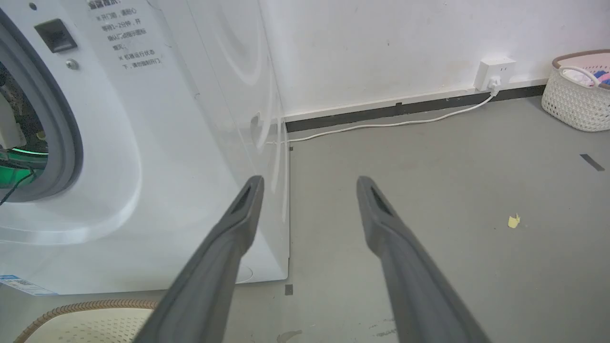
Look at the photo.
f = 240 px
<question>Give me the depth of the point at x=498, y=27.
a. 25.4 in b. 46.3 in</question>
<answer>a</answer>
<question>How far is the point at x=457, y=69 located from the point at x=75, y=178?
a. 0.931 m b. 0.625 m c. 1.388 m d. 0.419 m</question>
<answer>a</answer>
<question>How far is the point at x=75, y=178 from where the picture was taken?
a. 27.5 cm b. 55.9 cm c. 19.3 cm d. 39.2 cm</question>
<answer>a</answer>
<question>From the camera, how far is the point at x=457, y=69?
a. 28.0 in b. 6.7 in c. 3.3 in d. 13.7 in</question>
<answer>a</answer>
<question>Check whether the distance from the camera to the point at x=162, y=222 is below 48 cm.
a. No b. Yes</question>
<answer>b</answer>
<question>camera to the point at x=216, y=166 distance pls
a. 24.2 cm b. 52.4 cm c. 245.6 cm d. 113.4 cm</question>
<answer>a</answer>
